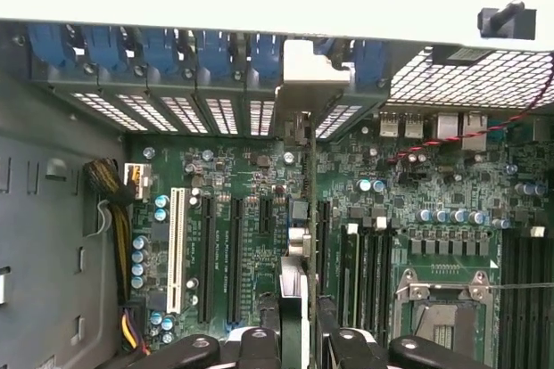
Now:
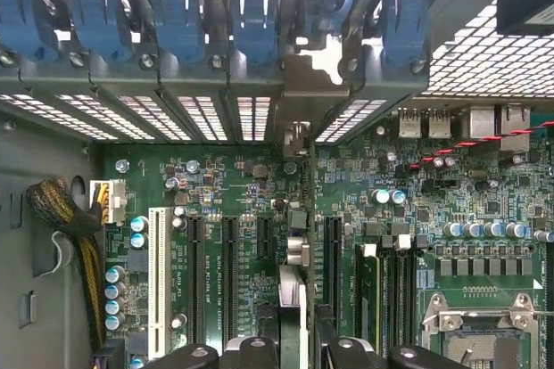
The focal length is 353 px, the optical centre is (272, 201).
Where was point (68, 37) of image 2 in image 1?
[132, 55]
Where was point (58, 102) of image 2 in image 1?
[115, 100]
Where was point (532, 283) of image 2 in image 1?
[489, 263]
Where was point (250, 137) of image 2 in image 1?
[256, 132]
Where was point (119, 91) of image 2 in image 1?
[165, 93]
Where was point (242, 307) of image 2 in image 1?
[245, 274]
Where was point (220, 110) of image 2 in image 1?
[236, 109]
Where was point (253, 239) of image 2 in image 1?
[256, 217]
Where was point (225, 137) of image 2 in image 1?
[236, 132]
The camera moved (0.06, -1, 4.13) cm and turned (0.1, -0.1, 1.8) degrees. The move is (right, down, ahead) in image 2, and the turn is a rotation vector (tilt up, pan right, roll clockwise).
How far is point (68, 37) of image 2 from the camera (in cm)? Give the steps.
Same point in image 1: (132, 55)
Lens distortion: small
Without the rotation = (132, 55) rotated by (-0.1, 0.1, -1.8) degrees = (128, 60)
Disparity in x = 128 - 68 = 60 px
Pixels from centre = 128 - 272 = -144 px
Depth = (focal length · move right - pixels from centre · move ahead) / disparity = (353 · 0.06 - (-144) · 4.13) / 60 = (21.18 - (-594.72)) / 60 = 615.9 / 60 = 10.3 cm
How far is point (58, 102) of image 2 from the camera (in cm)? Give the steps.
Same point in image 1: (115, 100)
Lens distortion: small
Without the rotation = (115, 100) rotated by (-0.1, 0.1, -1.8) degrees = (113, 106)
Disparity in x = 113 - 58 = 55 px
Pixels from centre = 113 - 272 = -159 px
Depth = (focal length · move right - pixels from centre · move ahead) / disparity = (353 · 0.06 - (-159) · 4.13) / 55 = (21.18 - (-656.67)) / 55 = 677.85 / 55 = 12.3 cm
